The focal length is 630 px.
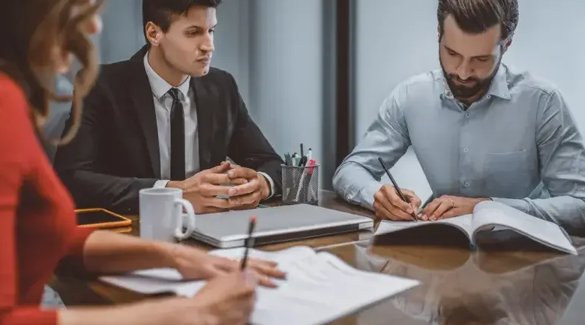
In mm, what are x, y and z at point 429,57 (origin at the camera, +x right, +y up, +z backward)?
(694, 532, -3165)

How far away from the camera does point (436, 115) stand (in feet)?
7.28

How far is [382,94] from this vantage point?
3505 mm

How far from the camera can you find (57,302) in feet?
3.76

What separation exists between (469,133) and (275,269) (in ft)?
4.37

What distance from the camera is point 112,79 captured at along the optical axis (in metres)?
2.19

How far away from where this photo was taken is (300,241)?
1.32m

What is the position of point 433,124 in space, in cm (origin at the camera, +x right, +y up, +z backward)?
(50, 14, -222)

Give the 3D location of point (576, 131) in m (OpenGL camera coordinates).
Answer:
(0.88, 0.10, -1.93)

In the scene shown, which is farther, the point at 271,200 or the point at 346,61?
the point at 346,61

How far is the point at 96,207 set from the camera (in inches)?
70.2

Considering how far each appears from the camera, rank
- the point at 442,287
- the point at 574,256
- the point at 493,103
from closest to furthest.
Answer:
the point at 442,287 → the point at 574,256 → the point at 493,103

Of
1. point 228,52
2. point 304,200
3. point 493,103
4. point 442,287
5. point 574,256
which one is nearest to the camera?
point 442,287

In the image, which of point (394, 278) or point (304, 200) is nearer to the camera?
point (394, 278)

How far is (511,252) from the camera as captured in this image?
1.22 meters

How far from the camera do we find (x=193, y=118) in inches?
91.0

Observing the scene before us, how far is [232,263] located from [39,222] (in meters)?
0.32

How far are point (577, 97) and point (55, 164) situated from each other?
204 centimetres

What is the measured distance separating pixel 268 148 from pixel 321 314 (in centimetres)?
155

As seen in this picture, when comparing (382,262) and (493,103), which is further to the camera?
(493,103)

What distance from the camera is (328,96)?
3.71 meters

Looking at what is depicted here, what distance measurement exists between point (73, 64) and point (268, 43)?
2.79m

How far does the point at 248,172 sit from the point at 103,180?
42 cm
